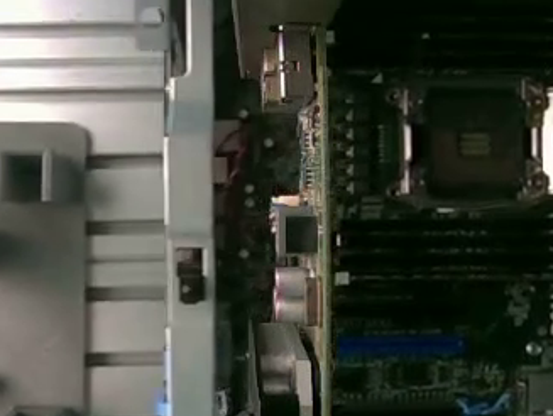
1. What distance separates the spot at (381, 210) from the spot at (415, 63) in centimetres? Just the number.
8.8
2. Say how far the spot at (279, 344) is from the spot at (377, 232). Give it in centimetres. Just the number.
25.2
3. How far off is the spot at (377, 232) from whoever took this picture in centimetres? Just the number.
38.8
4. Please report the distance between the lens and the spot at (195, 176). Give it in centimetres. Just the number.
23.6
